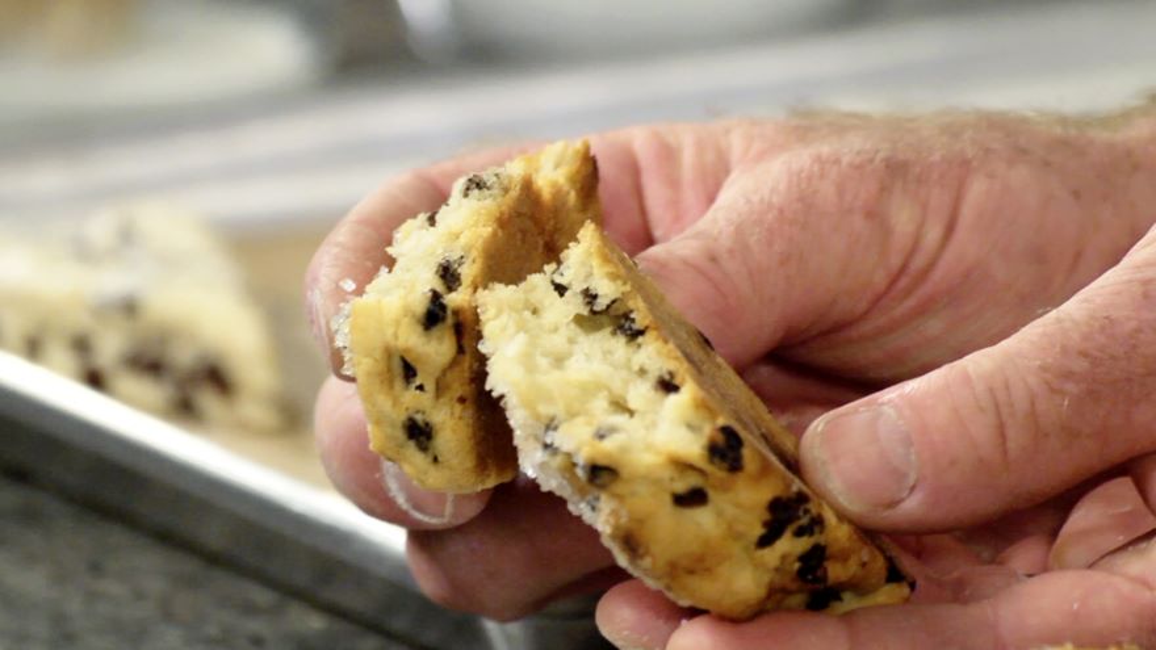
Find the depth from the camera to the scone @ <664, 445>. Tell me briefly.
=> 13.5 inches.
